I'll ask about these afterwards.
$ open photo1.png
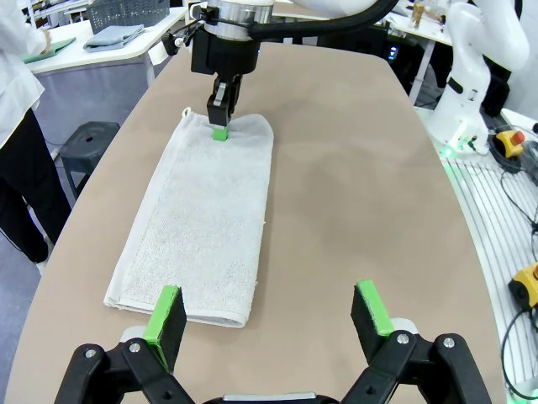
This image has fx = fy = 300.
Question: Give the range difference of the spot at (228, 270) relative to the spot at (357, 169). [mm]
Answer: Around -123 mm

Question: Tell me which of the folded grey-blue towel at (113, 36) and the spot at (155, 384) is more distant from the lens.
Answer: The folded grey-blue towel at (113, 36)

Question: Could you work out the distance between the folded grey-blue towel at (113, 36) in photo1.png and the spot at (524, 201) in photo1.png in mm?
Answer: Around 1354 mm

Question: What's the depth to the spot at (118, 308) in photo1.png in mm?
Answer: Around 303 mm

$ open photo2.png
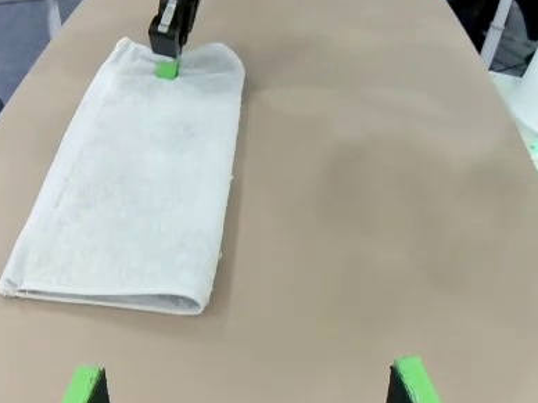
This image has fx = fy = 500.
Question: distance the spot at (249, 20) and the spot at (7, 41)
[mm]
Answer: Around 2260 mm

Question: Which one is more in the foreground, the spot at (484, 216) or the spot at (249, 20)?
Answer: The spot at (484, 216)

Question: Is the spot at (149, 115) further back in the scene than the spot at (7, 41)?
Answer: No

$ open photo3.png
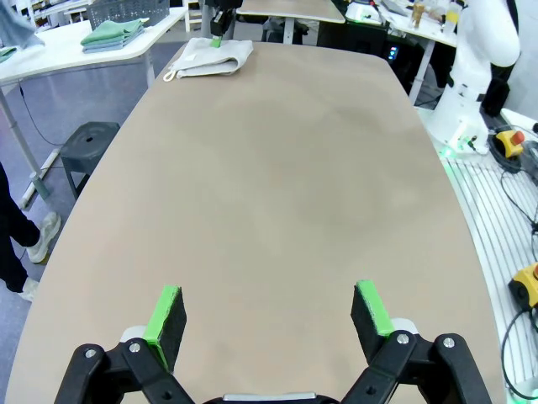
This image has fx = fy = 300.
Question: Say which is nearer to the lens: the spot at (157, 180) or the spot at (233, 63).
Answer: The spot at (157, 180)

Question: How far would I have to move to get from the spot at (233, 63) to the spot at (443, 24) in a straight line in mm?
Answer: Around 1835 mm

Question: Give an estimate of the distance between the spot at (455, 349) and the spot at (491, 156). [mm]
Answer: Around 937 mm

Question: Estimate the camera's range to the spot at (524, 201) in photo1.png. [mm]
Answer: Around 654 mm

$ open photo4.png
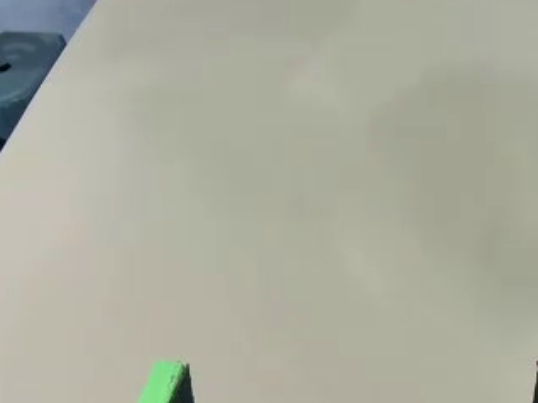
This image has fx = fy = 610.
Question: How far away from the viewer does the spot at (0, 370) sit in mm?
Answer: Around 342 mm

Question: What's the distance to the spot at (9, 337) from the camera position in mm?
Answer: Around 355 mm

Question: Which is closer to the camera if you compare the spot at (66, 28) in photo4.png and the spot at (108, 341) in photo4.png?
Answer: The spot at (108, 341) in photo4.png

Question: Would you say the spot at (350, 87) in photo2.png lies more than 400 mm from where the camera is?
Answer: Yes

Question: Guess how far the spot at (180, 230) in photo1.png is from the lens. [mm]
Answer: Around 375 mm

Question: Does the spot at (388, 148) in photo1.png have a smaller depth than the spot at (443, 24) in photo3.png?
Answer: Yes

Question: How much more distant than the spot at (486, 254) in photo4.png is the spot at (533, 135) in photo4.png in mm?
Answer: Around 64 mm

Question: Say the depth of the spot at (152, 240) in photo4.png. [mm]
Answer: Around 396 mm

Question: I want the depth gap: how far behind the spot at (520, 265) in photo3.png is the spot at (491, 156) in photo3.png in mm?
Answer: Around 229 mm

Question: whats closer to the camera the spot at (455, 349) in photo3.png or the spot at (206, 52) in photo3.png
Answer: The spot at (455, 349) in photo3.png

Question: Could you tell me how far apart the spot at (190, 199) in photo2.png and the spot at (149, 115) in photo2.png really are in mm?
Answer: Around 128 mm

